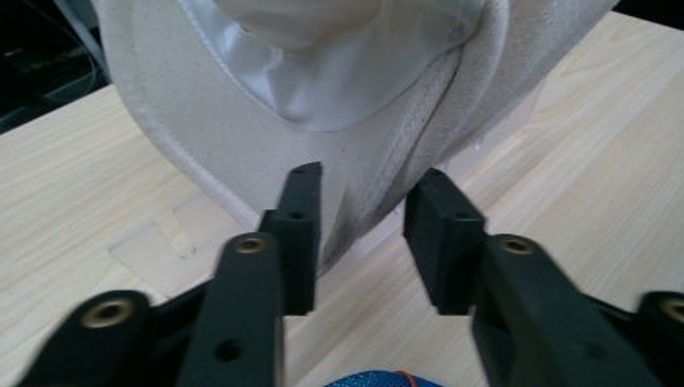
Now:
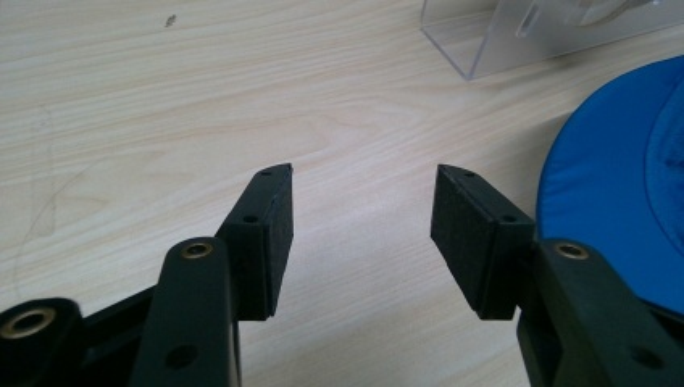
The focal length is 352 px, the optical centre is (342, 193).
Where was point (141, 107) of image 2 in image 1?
out of view
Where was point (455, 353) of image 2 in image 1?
out of view
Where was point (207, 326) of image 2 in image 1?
on the gripper
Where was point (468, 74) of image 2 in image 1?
hidden
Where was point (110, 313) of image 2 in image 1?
on the gripper
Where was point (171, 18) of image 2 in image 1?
out of view
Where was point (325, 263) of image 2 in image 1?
out of view
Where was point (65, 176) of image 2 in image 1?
out of view
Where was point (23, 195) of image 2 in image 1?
out of view
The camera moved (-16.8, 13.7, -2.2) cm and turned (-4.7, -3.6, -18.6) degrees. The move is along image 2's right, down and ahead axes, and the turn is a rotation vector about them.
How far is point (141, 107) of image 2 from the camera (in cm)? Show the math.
Same point in image 1: out of view, so can't triangulate
Depth ≈ 20.7 cm
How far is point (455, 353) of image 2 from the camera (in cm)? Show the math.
Same point in image 1: out of view, so can't triangulate
Depth ≈ 14.1 cm
